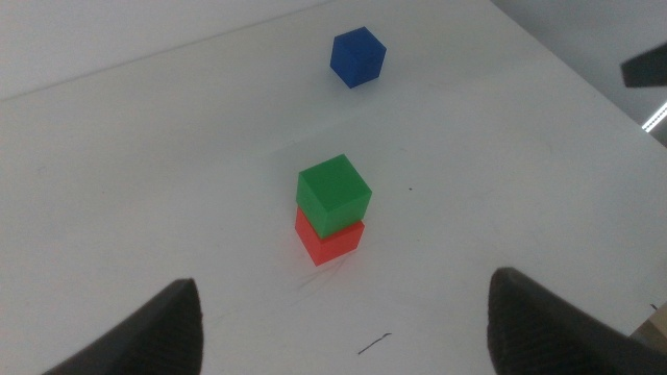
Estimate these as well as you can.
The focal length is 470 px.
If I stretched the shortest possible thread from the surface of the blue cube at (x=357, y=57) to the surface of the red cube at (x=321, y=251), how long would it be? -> 22.3 centimeters
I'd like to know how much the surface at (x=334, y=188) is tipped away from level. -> 2 deg
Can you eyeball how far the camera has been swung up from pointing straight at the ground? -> 35 deg
